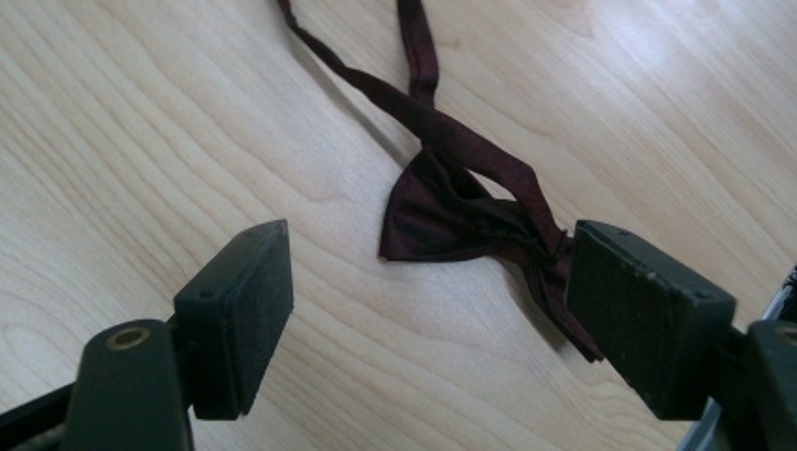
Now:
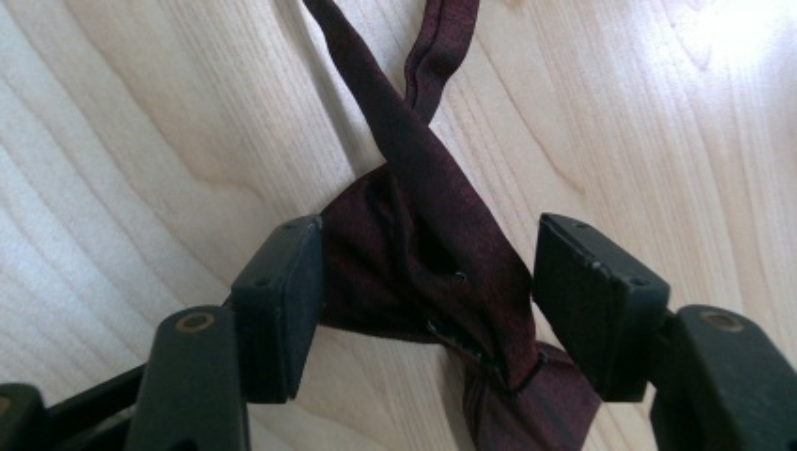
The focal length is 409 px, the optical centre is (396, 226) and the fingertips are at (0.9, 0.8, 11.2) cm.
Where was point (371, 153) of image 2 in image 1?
[407, 151]
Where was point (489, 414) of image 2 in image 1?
[551, 298]
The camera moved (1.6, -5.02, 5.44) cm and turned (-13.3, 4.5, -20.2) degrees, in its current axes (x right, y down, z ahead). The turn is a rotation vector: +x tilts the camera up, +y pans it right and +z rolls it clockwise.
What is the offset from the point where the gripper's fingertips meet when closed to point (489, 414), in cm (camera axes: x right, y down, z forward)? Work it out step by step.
Same point in image 1: (551, 298)
Lens distortion: small
Without the rotation = (551, 298) rotated by (13.3, -4.5, 20.2) degrees = (496, 245)
Parallax in y = 245 - 414 = -169 px
Pixels from centre = 245 - 226 = 19 px
Depth = (focal length × move down - pixels from centre × move ahead) / parallax = (409 × (-5.02) - 19 × 5.44) / (-169) = (-2053.18 - 103.36) / (-169) = -2156.54 / (-169) = 12.8 cm
Right of the camera = (x - centre x) × depth / focal length = (489 - 396) × 12.8 / 409 = 2.9 cm
Down from the camera = (y - centre y) × depth / focal length = (414 - 226) × 12.8 / 409 = 5.9 cm
Offset = (right, down, depth) - fingertips = (2.9, 5.9, 12.8) - (0.9, 0.8, 11.2) = (2.0, 5.1, 1.6) cm
Between the fingers? no
